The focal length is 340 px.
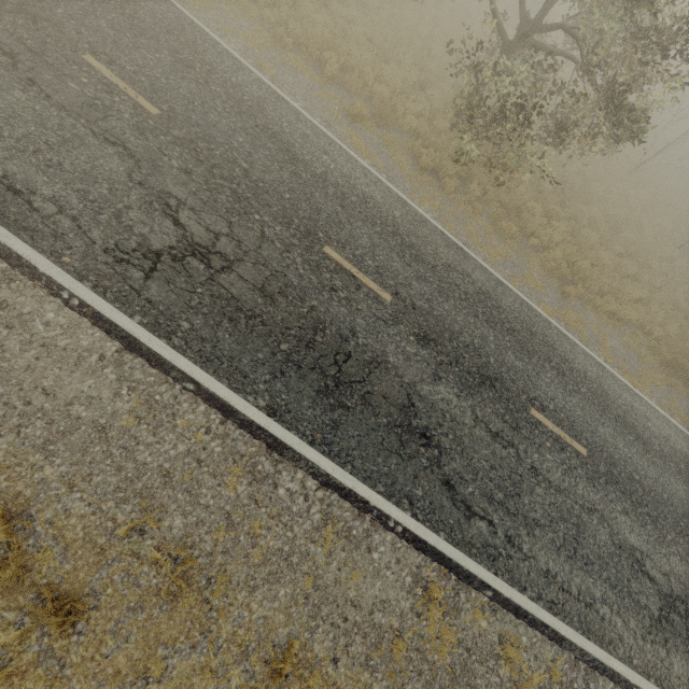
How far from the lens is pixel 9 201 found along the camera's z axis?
4953 millimetres

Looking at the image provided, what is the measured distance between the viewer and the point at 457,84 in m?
14.7

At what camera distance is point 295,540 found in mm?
4895

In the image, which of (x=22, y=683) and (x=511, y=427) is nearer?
(x=22, y=683)

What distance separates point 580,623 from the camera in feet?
20.2

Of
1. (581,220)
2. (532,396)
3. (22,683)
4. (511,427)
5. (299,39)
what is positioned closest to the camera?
(22,683)

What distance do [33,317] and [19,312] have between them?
161mm

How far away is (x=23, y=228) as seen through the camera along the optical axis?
4.89 meters

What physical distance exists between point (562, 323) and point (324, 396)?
8.61 metres

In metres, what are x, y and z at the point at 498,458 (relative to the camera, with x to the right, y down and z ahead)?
(3.07, 2.25, 6.84)

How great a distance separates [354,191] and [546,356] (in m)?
6.52

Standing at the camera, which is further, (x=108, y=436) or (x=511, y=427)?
(x=511, y=427)

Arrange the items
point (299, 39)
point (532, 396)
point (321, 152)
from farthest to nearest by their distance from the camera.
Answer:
point (299, 39), point (321, 152), point (532, 396)

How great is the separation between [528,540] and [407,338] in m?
4.36

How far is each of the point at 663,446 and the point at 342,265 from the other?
10.4m

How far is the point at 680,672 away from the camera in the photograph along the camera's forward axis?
665 cm

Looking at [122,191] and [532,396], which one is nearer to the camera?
[122,191]

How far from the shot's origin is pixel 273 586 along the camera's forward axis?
456 cm

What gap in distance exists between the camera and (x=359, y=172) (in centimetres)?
895

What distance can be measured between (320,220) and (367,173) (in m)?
2.73

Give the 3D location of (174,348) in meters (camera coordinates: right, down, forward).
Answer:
(-2.52, 0.06, 5.12)

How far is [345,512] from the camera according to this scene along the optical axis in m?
5.32

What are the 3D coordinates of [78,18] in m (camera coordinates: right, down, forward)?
(-5.30, -6.48, 6.85)
